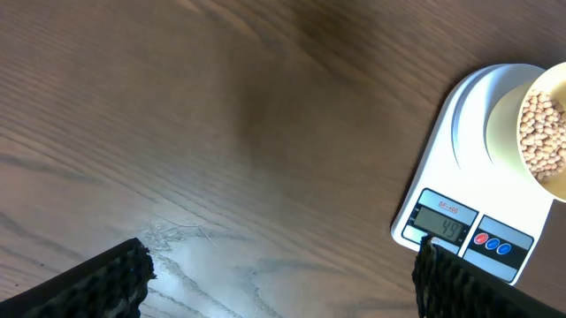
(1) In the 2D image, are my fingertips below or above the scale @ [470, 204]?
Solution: Below.
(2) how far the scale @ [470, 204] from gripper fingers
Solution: 26.8 centimeters.
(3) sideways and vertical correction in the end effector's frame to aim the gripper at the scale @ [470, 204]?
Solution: Right: 18.7 centimeters and down: 9.4 centimeters.
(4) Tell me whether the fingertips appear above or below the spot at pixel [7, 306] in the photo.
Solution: Above.
